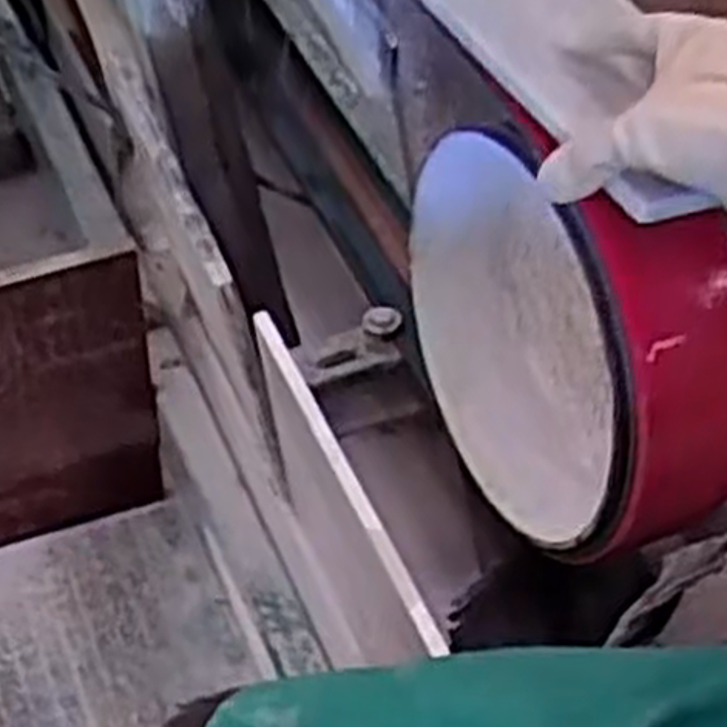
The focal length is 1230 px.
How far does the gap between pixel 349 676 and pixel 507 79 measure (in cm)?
34.3

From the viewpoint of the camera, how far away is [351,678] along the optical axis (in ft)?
2.014

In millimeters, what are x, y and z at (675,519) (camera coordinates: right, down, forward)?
(182, 95, 759)

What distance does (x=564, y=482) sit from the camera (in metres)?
0.892

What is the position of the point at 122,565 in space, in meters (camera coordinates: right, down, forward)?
(-0.281, 0.236, 1.406)

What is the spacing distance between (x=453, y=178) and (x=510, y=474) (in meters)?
0.207

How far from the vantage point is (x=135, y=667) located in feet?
4.299

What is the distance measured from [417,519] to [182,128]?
512 mm

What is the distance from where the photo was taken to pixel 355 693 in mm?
600

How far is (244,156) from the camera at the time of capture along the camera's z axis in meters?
1.209

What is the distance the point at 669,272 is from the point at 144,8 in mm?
582

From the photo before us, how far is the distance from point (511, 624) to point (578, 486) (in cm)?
23.3

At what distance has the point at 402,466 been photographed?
54.15 inches

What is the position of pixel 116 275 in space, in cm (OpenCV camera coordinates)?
(-23.5, -8.4, 117.0)

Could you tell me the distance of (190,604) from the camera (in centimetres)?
137.7

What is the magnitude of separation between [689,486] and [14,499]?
2.754 feet

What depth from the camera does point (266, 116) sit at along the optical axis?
1.201m

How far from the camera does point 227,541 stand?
1223mm
